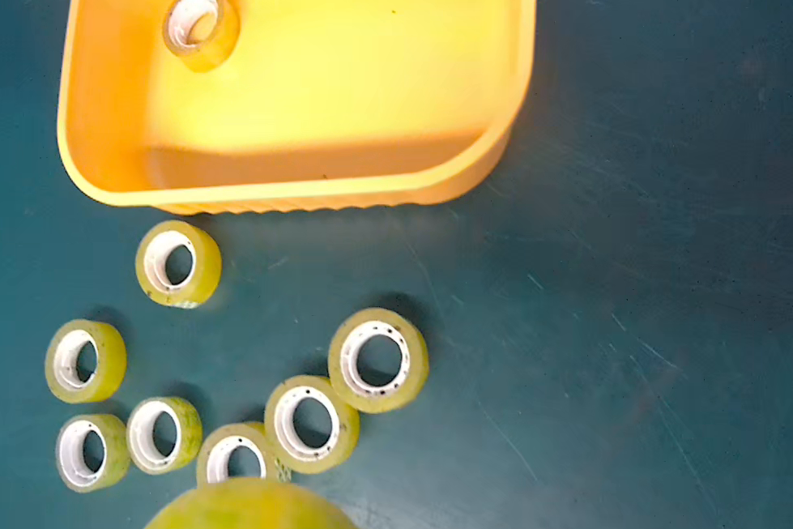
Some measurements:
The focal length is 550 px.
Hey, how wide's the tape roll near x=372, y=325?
roughly 5.0 centimeters
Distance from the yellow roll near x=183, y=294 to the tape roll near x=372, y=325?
roughly 11.4 centimeters
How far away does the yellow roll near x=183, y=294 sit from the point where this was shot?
roughly 31.6 centimeters
